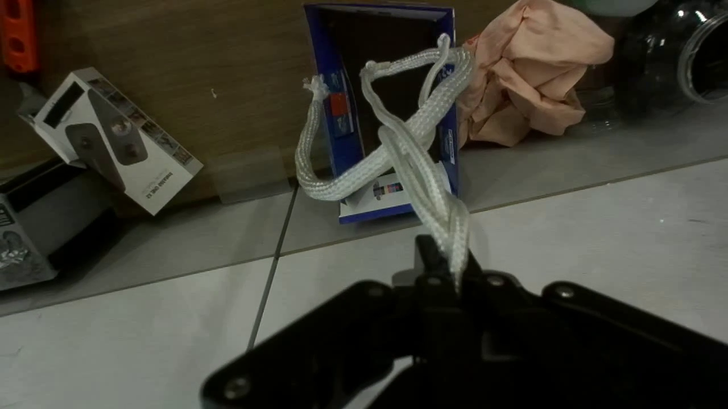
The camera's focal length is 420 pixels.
further back: pixel (x=90, y=33) or pixel (x=130, y=307)	pixel (x=90, y=33)
pixel (x=99, y=311) observed depth	549 mm
farther one between pixel (x=9, y=130) and pixel (x=238, y=259)	pixel (x=9, y=130)
spatial distance pixel (x=130, y=253) to pixel (x=57, y=29)	369 mm
pixel (x=90, y=33) → pixel (x=9, y=130) length	236 mm
pixel (x=130, y=253) range from camera	690 mm
